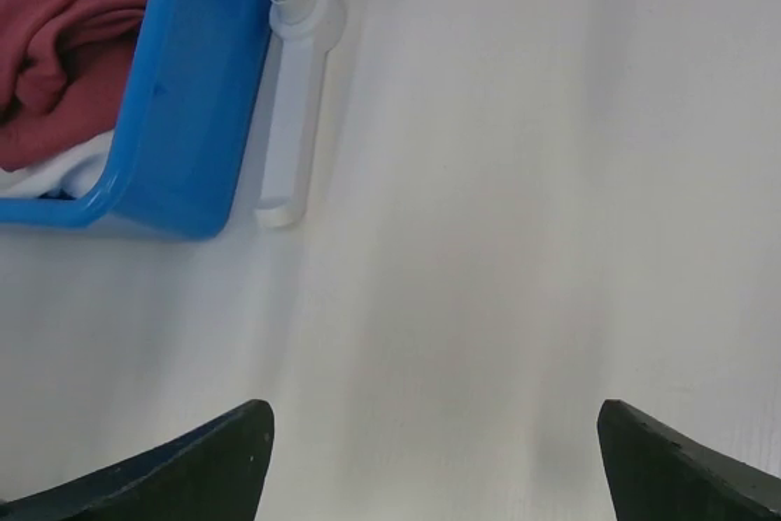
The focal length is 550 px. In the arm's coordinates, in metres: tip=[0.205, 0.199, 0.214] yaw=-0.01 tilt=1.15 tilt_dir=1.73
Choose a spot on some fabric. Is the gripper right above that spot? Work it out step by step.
Fabric: at (66, 45)
Where the gripper would land: (555, 447)
Gap right in the picture ≈ -0.313 m
Gap up in the picture ≈ 0.281 m
Picture right, in the arm's axes = (cos(yaw), sin(yaw)) = (cos(-0.01), sin(-0.01)) = (1.000, -0.010)
Picture up, in the arm's axes = (-sin(yaw), cos(yaw)) = (0.010, 1.000)
Move = gap right · picture right + gap up · picture up = -0.313 · (1.000, -0.010) + 0.281 · (0.010, 1.000) = (-0.310, 0.284) m
New position = tip + move = (0.205, 0.199) + (-0.310, 0.284) = (-0.105, 0.483) m
Length of the move = √((-0.310)² + 0.284²) = 0.420 m
Lined up (within 0.02 m)? 0.420 ≥ 0.02, so no
